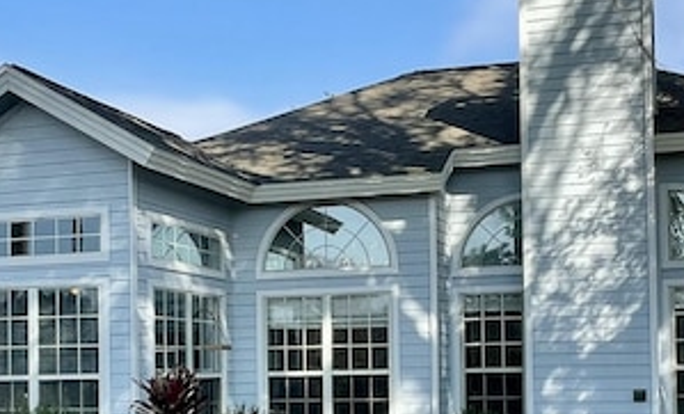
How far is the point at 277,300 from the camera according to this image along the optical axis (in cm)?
1309

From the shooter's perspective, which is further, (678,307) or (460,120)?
(460,120)

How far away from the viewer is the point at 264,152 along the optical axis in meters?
14.4

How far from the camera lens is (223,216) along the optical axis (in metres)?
13.1

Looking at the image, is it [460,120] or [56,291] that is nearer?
[56,291]

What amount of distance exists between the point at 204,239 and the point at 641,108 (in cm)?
547

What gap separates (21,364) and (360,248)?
13.6 ft

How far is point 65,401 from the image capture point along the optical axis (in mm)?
11289

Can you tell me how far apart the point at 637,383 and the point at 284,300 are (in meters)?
4.49

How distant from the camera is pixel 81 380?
11.2 metres

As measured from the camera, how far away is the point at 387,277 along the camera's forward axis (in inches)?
494

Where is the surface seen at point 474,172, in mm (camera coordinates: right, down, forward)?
(1678, -432, 12851)

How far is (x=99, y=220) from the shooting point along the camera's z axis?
11.3 m

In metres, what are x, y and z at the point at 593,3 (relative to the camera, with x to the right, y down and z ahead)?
(3.00, -2.43, 12.11)

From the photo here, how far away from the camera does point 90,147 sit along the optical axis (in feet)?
37.4

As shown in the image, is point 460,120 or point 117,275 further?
point 460,120

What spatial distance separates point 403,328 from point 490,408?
1.48 meters

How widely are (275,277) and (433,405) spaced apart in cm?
258

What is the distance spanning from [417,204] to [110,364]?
4.09 m

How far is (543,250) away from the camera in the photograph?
39.3 feet

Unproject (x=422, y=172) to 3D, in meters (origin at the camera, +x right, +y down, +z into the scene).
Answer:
(0.96, -0.41, 12.24)
